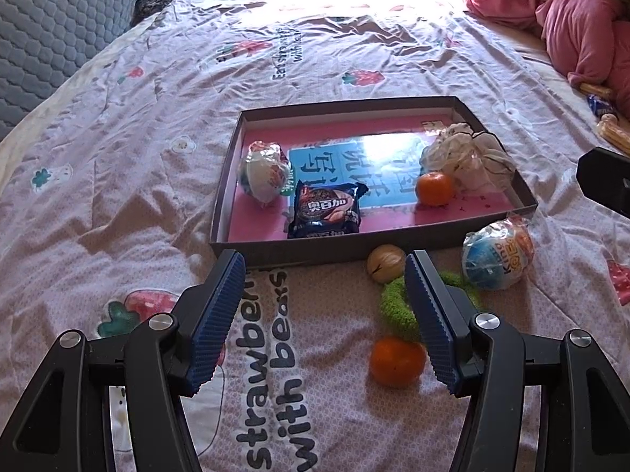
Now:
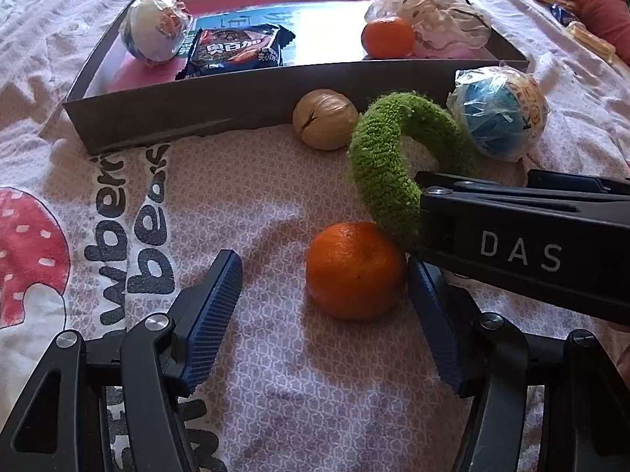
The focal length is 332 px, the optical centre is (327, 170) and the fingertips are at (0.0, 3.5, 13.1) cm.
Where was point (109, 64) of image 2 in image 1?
[227, 198]
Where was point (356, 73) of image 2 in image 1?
[407, 234]
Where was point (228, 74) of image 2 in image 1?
[325, 237]
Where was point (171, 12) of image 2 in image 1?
[277, 167]
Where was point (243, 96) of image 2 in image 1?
[334, 247]
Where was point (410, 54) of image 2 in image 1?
[450, 202]
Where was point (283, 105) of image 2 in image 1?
[360, 250]
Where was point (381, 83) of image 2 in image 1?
[423, 239]
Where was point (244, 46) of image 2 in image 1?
[334, 205]
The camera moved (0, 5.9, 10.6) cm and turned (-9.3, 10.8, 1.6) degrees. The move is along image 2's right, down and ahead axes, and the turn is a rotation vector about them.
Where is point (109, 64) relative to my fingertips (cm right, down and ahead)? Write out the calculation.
Match in image 1: (227, 198)
Lens distortion: too large to triangulate
Depth by eye ≈ 19.8 cm
Right of the camera ≈ -16.2 cm
Down from the camera ≈ -7.9 cm
From the fingertips = (right, down, depth) − fingertips = (-16.2, -7.9, 19.8) − (0.0, 3.5, 13.1) = (-16.2, -11.4, 6.7) cm
Between the fingers? no
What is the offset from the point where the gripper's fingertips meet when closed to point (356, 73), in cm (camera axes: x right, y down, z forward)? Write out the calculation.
Match in image 1: (407, 234)
Lens distortion: small
With the camera's turn undone = (407, 234) rotated by (9.3, -10.8, -1.6) degrees = (343, 177)
Parallax in y = 177 − 73 = 104 px
Pixels from centre = 177 − 170 = 7 px
Depth = (focal length × move down − pixels from centre × move ahead) / parallax = (332 × 5.9 − 7 × 10.6) / 104 = (1958.8 − 74.2) / 104 = 1884.6 / 104 = 18.1 cm
Right of the camera ≈ 1.6 cm
Down from the camera ≈ -5.5 cm
From the fingertips = (right, down, depth) − fingertips = (1.6, -5.5, 18.1) − (0.0, 3.5, 13.1) = (1.6, -9.0, 5.0) cm
Between the fingers? no
